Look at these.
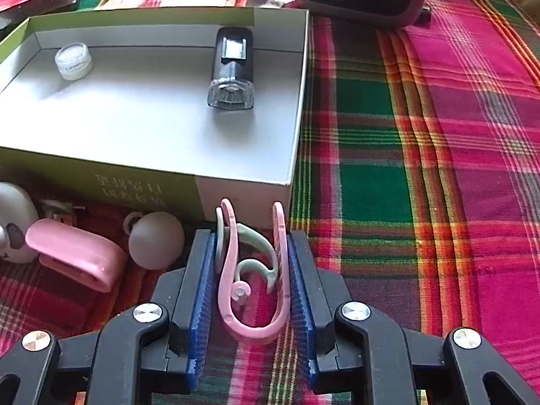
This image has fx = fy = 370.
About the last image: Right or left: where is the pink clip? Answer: left
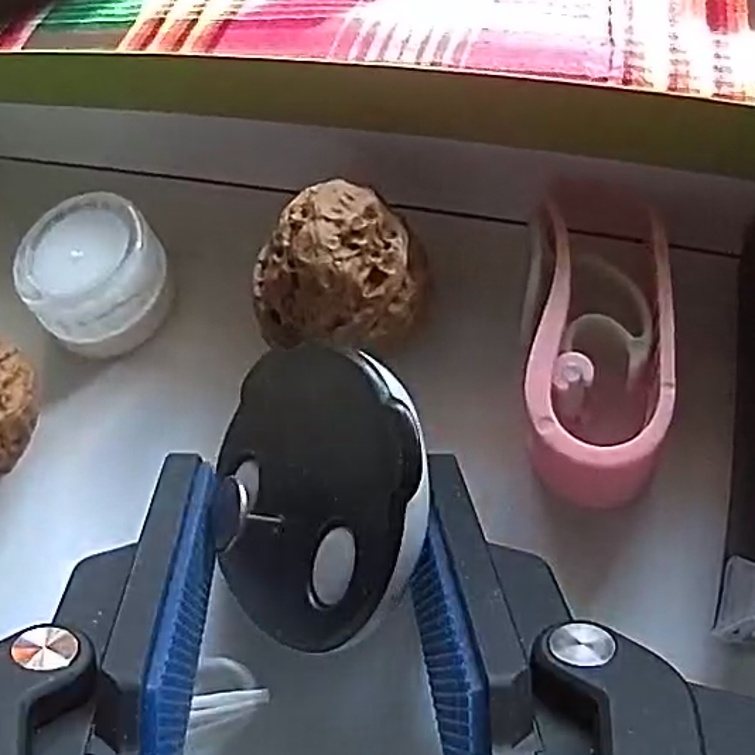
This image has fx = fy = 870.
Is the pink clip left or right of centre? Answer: right
